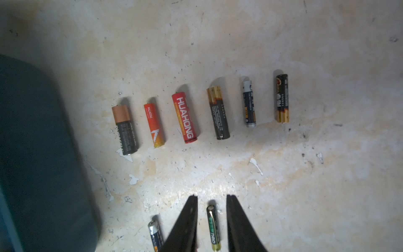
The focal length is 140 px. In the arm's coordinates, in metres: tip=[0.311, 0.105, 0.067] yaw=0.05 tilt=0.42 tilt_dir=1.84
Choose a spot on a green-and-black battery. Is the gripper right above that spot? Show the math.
Green-and-black battery: pixel (213, 226)
Going straight down, the gripper lands at: (215, 171)
Error right in the picture ≈ -0.002 m
Error up in the picture ≈ -0.054 m
Picture right, in the arm's axes = (cos(yaw), sin(yaw)) = (cos(0.05), sin(0.05)) = (0.999, 0.050)
Picture up, in the arm's axes = (-sin(yaw), cos(yaw)) = (-0.050, 0.999)
Move = error right * picture right + error up * picture up = -0.002 * (0.999, 0.050) + (-0.054) * (-0.050, 0.999) = (0.001, -0.054) m
New position = tip + move = (0.311, 0.105) + (0.001, -0.054) = (0.312, 0.051) m
Distance to move = sqrt(0.001^2 + (-0.054)^2) = 0.054 m
Lined up (within 0.02 m)? 0.054 >= 0.02, so no
